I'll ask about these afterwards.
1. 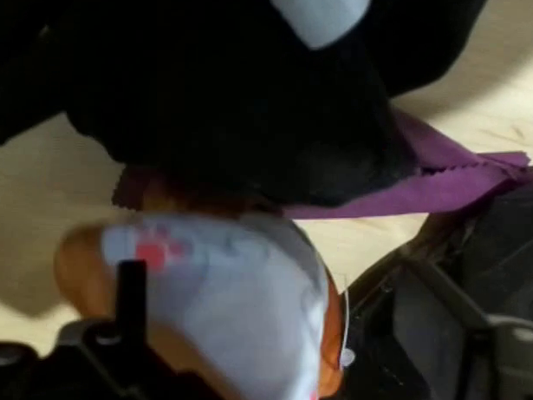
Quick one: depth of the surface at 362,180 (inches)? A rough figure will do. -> 7 inches
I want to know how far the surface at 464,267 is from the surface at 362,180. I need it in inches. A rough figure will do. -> 5 inches
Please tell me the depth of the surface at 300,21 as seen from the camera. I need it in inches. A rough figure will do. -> 6 inches
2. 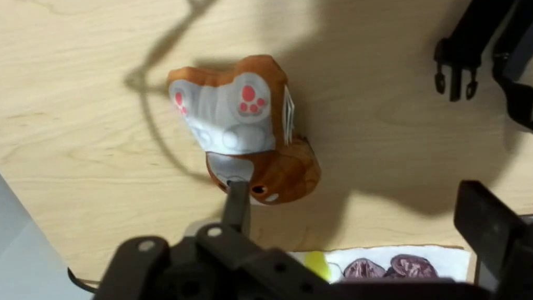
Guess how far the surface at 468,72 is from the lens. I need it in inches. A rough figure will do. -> 11 inches
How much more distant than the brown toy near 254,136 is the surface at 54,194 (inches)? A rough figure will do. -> 5 inches
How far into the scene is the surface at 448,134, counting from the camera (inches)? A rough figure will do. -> 12 inches
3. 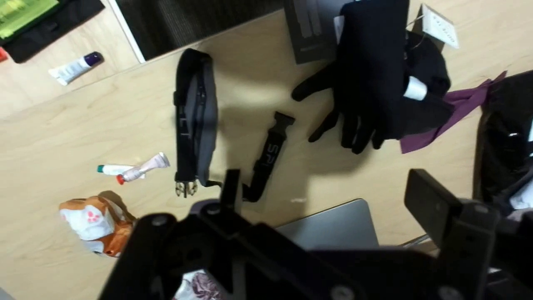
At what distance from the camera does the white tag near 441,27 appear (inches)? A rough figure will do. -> 16 inches
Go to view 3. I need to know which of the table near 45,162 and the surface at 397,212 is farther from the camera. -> the surface at 397,212
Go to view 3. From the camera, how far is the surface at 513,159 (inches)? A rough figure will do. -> 21 inches
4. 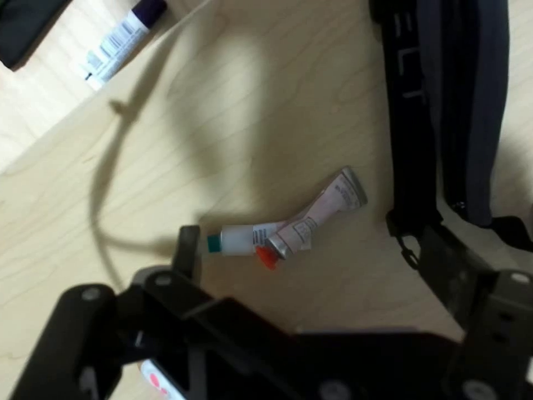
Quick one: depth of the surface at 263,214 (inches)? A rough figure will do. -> 11 inches
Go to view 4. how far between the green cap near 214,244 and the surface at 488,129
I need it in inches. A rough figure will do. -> 7 inches
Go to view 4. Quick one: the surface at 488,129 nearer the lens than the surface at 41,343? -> no
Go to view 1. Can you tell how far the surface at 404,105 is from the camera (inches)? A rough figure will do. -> 10 inches
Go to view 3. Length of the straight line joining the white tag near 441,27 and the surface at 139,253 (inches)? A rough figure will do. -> 19 inches
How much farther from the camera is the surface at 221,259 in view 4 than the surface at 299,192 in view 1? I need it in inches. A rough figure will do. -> 4 inches
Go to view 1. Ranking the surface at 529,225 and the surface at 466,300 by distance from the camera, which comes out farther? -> the surface at 529,225
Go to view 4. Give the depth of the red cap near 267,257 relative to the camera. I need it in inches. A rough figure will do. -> 10 inches
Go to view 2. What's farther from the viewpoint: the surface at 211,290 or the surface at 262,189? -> the surface at 262,189
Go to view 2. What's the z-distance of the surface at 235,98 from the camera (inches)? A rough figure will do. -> 10 inches
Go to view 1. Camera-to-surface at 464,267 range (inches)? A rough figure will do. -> 11 inches
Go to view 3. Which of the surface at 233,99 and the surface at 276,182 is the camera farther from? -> the surface at 276,182
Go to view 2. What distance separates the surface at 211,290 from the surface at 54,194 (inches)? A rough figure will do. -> 14 inches
